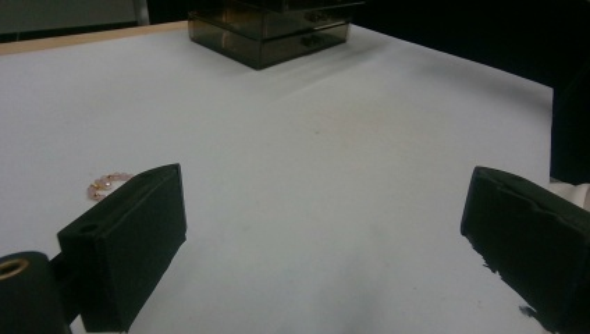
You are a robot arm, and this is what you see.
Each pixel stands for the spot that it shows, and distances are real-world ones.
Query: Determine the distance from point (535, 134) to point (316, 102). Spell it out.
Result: Twenty-six centimetres.
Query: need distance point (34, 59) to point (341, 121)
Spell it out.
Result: Thirty-three centimetres.
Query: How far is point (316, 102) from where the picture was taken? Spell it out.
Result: Thirty-three centimetres.
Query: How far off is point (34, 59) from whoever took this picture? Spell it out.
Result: Thirty-two centimetres.
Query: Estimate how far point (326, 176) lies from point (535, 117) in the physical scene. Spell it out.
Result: Thirty-three centimetres.
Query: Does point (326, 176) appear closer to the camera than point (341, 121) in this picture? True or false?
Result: True.
